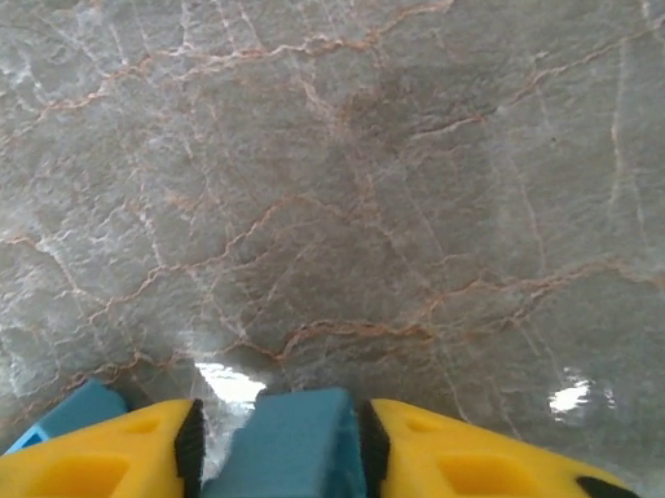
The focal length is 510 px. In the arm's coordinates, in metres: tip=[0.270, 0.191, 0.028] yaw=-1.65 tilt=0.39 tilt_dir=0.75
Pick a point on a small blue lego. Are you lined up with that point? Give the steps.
Small blue lego: at (289, 471)
Spot straight below the gripper: (282, 422)
Offset right in the image ~ 0.004 m
Offset up in the image ~ -0.001 m
Image right, in the arm's axes = (cos(yaw), sin(yaw)) = (cos(-1.65), sin(-1.65)) = (-0.079, -0.997)
Image up, in the arm's axes = (-sin(yaw), cos(yaw)) = (0.997, -0.079)
Move = offset right * image right + offset up * image up = 0.004 * (-0.079, -0.997) + (-0.001) * (0.997, -0.079) = (-0.001, -0.004) m
New position = tip + move = (0.270, 0.191) + (-0.001, -0.004) = (0.269, 0.187) m
Length of the move = sqrt((-0.001)**2 + (-0.004)**2) = 0.004 m
Lined up (within 0.02 m)? 0.004 < 0.02, so yes
